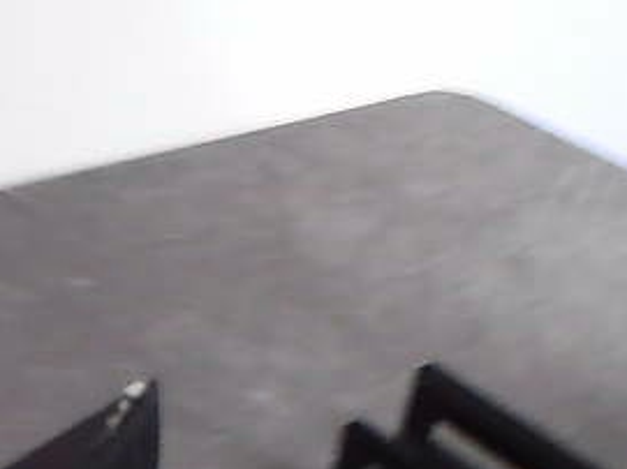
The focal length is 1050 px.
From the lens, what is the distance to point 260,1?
868 mm

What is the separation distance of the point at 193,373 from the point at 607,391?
265 millimetres

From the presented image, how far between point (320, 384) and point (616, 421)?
188 mm

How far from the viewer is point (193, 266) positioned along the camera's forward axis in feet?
2.396

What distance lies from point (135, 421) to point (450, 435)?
0.498 metres

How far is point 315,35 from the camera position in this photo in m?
0.935

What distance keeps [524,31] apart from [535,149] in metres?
0.225

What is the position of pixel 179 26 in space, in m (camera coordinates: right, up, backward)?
(-0.102, 0.161, -0.819)

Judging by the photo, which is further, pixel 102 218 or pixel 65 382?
pixel 102 218

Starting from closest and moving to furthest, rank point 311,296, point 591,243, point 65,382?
point 65,382 < point 311,296 < point 591,243

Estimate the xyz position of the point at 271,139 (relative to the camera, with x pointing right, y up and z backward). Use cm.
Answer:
(-3.6, 8.4, -93.3)

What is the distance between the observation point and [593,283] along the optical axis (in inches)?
31.16

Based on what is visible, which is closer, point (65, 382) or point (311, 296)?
point (65, 382)

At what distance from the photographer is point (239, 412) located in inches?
23.87

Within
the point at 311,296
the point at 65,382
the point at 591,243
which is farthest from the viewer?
the point at 591,243

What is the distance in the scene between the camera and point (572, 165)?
983 mm

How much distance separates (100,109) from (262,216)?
143mm

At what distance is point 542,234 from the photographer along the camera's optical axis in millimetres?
848

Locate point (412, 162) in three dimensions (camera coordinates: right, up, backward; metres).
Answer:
(0.089, 0.064, -0.934)

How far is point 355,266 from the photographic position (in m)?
0.761

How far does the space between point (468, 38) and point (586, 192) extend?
254 millimetres

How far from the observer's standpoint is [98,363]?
62.7 cm

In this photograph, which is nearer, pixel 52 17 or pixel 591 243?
pixel 52 17
